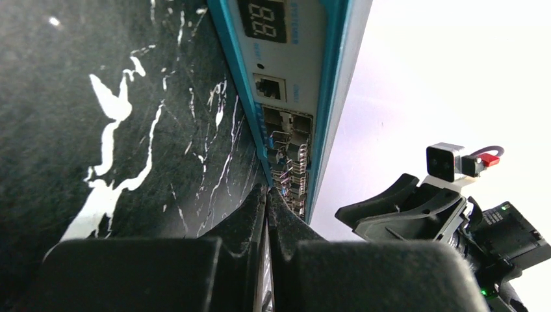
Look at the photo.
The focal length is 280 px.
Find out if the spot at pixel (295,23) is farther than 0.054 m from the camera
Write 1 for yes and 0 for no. 1
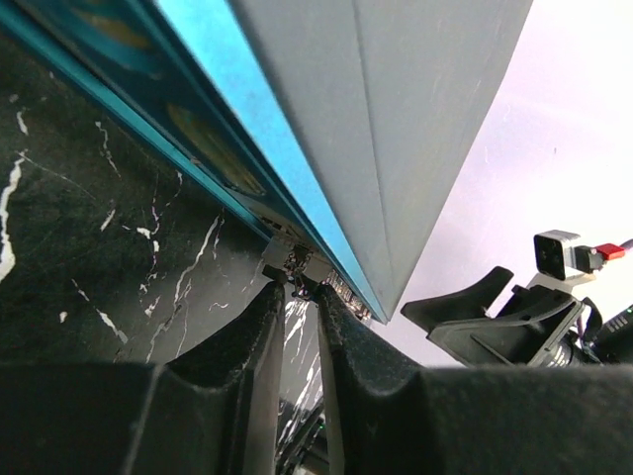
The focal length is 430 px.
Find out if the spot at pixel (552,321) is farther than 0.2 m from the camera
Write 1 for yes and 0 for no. 1
